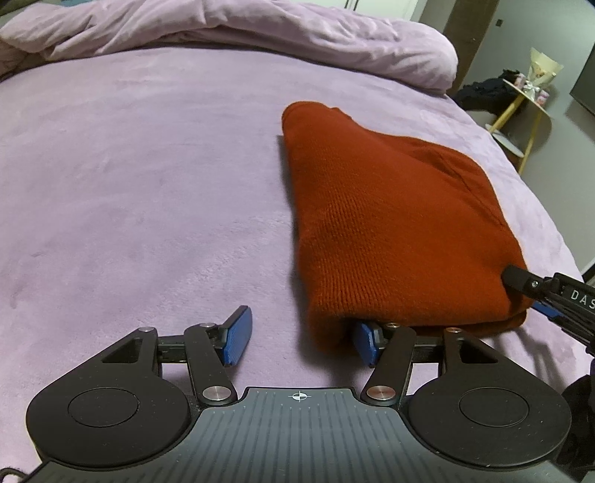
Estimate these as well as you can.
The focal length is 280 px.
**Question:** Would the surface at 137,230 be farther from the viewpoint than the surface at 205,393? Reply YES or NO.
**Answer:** YES

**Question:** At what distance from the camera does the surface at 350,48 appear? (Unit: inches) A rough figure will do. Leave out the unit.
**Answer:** 23

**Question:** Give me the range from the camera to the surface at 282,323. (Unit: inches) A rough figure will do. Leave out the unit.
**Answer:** 6

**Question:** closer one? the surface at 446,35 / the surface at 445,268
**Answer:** surface at 445,268

